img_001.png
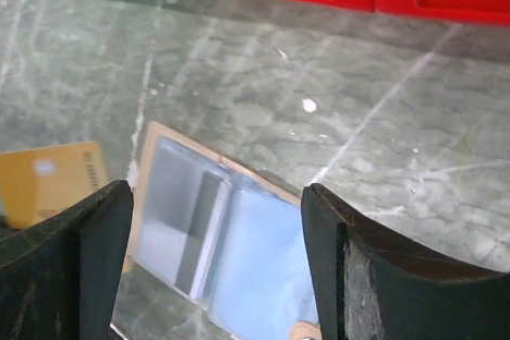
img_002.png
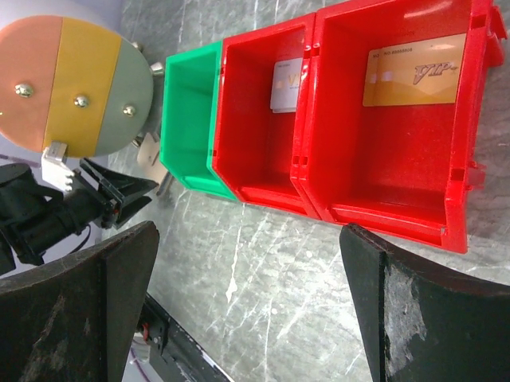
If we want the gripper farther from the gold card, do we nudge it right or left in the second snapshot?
left
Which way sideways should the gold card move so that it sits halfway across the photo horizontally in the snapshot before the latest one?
right
